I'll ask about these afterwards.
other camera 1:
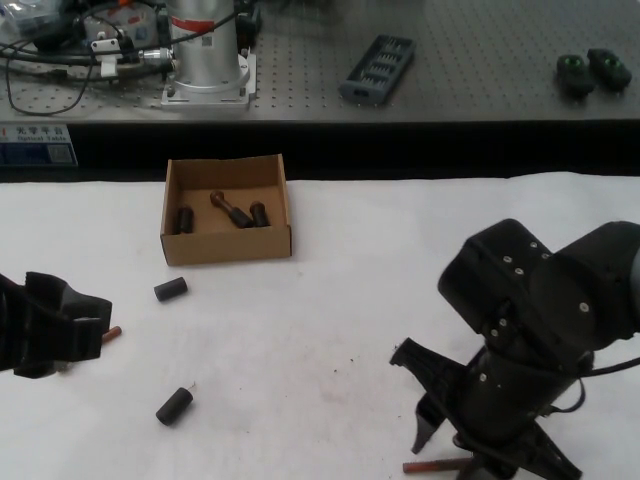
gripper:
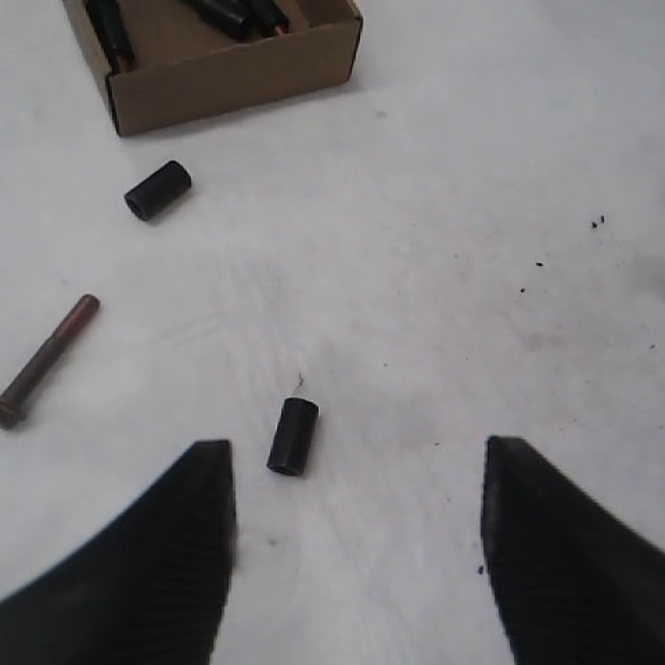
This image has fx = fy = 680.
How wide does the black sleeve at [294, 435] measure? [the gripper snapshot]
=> 0.7 inches.
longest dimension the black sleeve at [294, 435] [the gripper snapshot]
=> 1.4 inches.
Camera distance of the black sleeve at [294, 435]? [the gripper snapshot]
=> 12.5 inches.
